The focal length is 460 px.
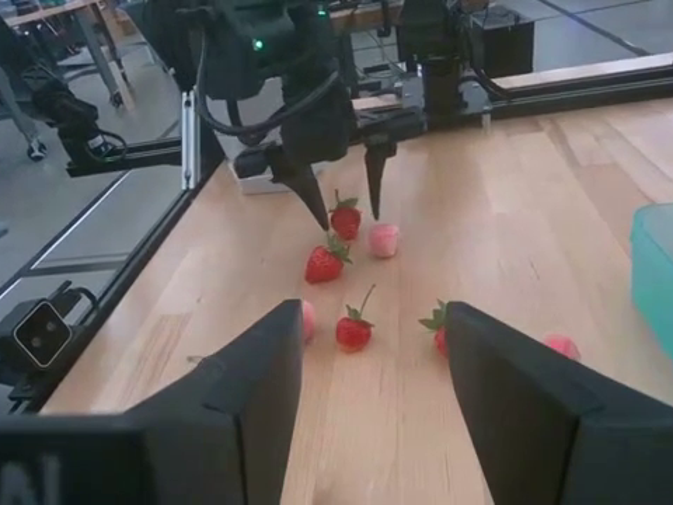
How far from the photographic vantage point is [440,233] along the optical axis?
0.453m

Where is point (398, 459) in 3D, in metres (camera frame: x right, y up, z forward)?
(0.037, -0.123, 0.270)

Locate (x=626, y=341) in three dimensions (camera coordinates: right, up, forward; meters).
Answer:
(0.198, -0.061, 0.307)

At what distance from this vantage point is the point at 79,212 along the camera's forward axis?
295.8cm

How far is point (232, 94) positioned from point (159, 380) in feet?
0.763

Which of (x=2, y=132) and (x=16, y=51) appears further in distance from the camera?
(x=2, y=132)

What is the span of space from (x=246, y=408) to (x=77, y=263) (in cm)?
266.3

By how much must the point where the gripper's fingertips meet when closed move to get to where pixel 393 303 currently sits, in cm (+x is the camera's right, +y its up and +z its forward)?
(3.7, -2.5, 27.3)

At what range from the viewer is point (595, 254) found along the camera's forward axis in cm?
38.4

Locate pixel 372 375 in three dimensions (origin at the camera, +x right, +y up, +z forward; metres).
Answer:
(0.026, -0.088, 0.326)

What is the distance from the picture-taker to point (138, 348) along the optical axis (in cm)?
39.8

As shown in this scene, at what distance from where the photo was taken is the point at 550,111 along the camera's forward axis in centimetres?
63.6

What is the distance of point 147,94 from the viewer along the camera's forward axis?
4.619 metres

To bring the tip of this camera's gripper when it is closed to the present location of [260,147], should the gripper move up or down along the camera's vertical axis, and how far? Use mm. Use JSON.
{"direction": "up", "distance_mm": 117}

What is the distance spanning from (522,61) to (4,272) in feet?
9.691

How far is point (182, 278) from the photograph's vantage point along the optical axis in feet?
1.563

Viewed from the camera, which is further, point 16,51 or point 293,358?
point 16,51

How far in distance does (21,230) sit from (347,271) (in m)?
3.210

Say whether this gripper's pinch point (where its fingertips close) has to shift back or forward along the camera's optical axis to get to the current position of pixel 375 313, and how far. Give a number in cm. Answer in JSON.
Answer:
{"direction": "forward", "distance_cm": 26.8}

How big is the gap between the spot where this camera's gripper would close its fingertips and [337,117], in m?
0.280

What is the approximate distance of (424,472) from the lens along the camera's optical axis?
0.261 meters

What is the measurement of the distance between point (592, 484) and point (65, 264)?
2.758 m

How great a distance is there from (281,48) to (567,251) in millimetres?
292

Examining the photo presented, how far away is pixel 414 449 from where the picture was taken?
0.274 m

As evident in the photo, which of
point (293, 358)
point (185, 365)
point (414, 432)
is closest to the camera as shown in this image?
point (293, 358)

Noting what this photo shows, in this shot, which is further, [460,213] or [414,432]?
[460,213]

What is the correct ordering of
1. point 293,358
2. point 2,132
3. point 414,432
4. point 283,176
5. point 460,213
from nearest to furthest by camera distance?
1. point 293,358
2. point 414,432
3. point 283,176
4. point 460,213
5. point 2,132
